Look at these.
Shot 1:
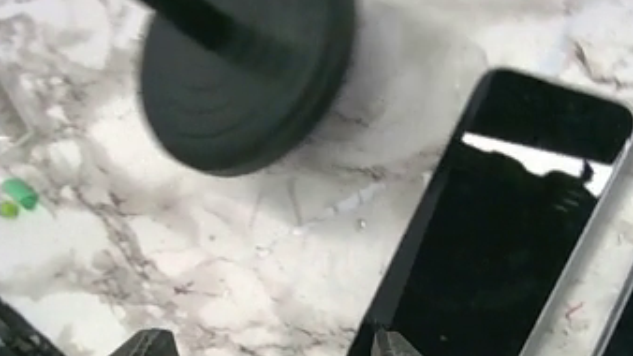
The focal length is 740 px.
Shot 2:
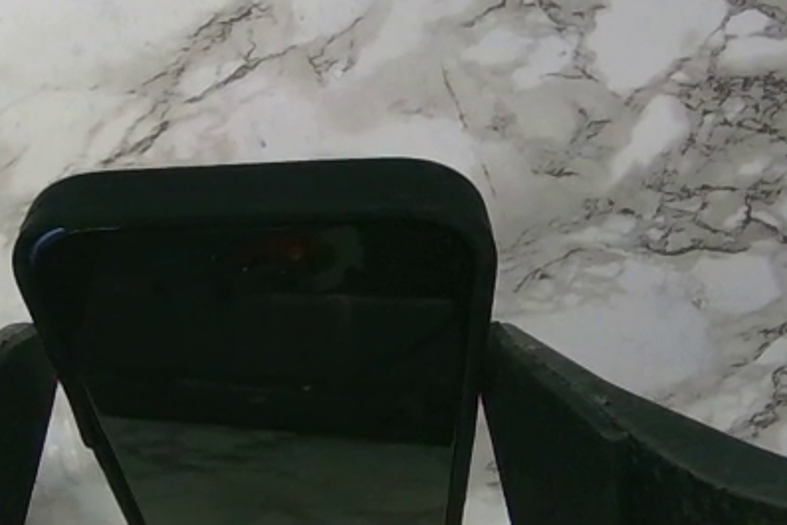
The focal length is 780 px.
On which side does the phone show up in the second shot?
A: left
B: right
A
